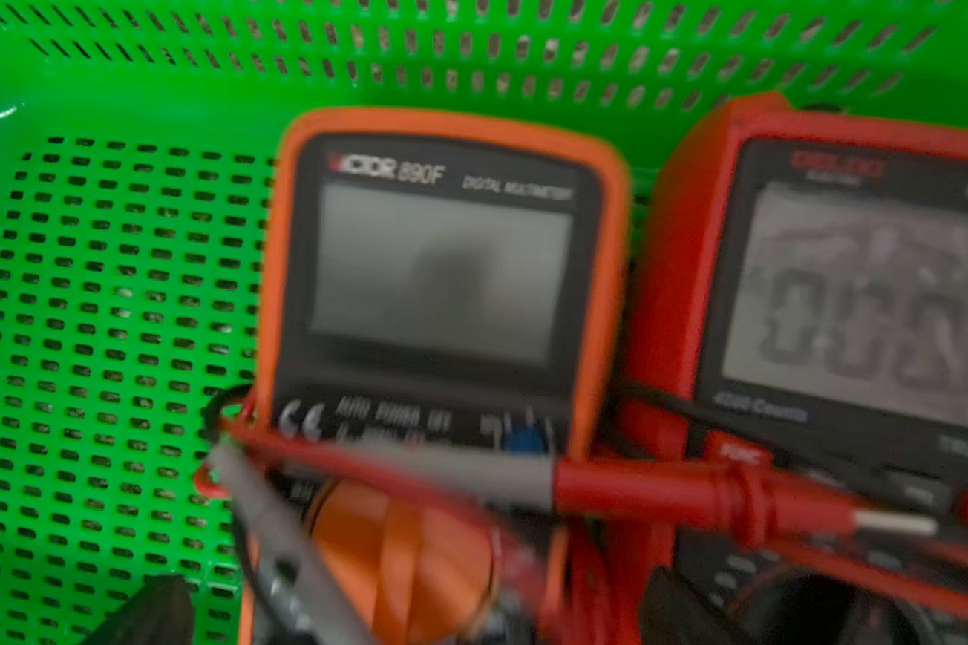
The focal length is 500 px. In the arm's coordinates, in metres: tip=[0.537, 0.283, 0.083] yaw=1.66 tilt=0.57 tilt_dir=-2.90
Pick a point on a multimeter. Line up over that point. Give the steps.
Multimeter: pixel (886, 279)
Where the gripper would land: (415, 604)
Gap right in the image ≈ 0.089 m
Gap up in the image ≈ 0.058 m
Image right, in the arm's axes = (cos(yaw), sin(yaw)) = (cos(1.66), sin(1.66)) = (-0.089, 0.996)
Image up, in the arm's axes = (-sin(yaw), cos(yaw)) = (-0.996, -0.089)
Move = gap right · image right + gap up · image up = 0.089 · (-0.089, 0.996) + 0.058 · (-0.996, -0.089) = (-0.066, 0.083) m
Goal = tip + move = (0.537, 0.283) + (-0.066, 0.083) = (0.471, 0.366) m
Length of the move = √((-0.066)² + 0.083²) = 0.106 m
Already lined up (within 0.02 m)? 0.106 ≥ 0.02, so no
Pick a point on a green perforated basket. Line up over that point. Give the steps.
Green perforated basket: pixel (15, 66)
Where the gripper would land: (415, 604)
Gap right in the image ≈ -0.132 m
Gap up in the image ≈ 0.131 m
Image right, in the arm's axes = (cos(yaw), sin(yaw)) = (cos(1.66), sin(1.66)) = (-0.089, 0.996)
Image up, in the arm's axes = (-sin(yaw), cos(yaw)) = (-0.996, -0.089)
Move = gap right · image right + gap up · image up = -0.132 · (-0.089, 0.996) + 0.131 · (-0.996, -0.089) = (-0.119, -0.143) m
Goal = tip + move = (0.537, 0.283) + (-0.119, -0.143) = (0.418, 0.140) m
Length of the move = √((-0.119)² + (-0.143)²) = 0.186 m
Already lined up (within 0.02 m)? 0.186 ≥ 0.02, so no
